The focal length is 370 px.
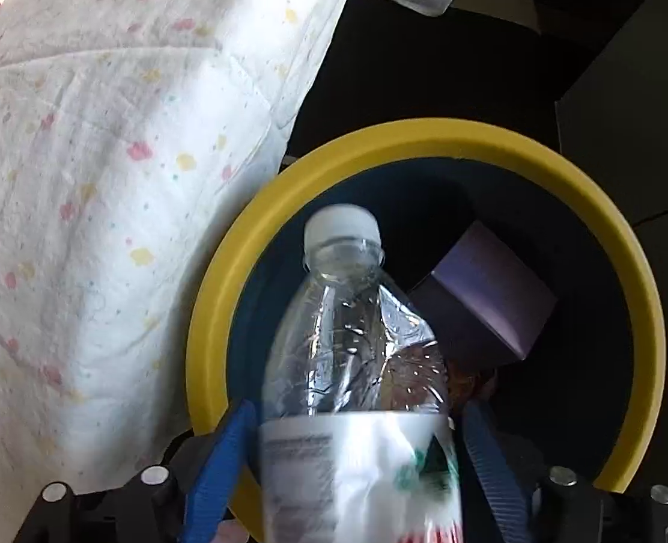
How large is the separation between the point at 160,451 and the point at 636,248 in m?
0.255

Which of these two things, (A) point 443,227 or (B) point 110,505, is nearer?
(B) point 110,505

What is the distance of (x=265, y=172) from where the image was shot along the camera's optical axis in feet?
0.564

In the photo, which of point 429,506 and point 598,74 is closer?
point 429,506

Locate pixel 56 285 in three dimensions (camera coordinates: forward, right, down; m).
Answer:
(0.107, -0.101, 0.002)

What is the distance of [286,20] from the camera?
130 millimetres

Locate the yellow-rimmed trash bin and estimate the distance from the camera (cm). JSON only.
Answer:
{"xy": [644, 302], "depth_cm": 13.4}

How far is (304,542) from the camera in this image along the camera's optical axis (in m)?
0.076

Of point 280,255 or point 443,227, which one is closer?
point 280,255

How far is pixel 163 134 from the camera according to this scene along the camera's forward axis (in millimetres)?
112

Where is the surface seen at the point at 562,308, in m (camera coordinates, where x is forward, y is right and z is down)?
(0.196, 0.140, 0.020)

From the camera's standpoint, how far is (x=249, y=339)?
17.2 centimetres

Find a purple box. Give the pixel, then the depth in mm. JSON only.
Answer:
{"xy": [488, 296], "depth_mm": 197}

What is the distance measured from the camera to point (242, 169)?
0.149 metres

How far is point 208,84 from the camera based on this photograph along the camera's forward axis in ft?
0.381

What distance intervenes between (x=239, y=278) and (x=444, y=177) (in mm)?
106

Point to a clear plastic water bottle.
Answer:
(356,398)

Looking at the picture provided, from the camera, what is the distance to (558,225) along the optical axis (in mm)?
164

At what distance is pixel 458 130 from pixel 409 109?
761mm

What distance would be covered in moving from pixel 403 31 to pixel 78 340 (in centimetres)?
107.2
